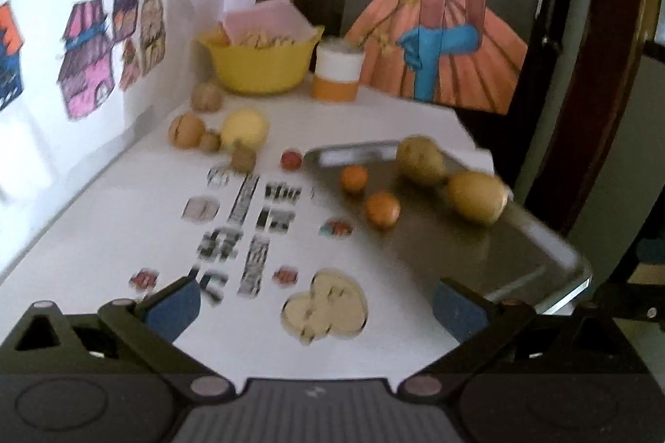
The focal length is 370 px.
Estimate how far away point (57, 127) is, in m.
0.256
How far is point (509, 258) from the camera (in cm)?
30.8
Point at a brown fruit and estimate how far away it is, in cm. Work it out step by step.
Pixel: (186, 129)
Endpoints: (178, 148), (193, 113)
Size in the image = √((193 - 178)² + (148 - 113)²) = 38 px
Actual size ≈ 4.5 cm
Distance from the camera = focal length · actual size / size in the image = 370 · 4.5 / 38 = 43.8 cm
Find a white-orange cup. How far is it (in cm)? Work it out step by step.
Pixel: (338, 61)
Endpoints: (315, 67), (360, 73)
Size in the image = √((360 - 315)² + (73 - 67)²) = 45 px
Actual size ≈ 7.5 cm
Distance from the camera = focal length · actual size / size in the image = 370 · 7.5 / 45 = 61.7 cm
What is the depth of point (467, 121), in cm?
106.4
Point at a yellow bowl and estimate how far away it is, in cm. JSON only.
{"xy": [243, 69], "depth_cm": 54.0}
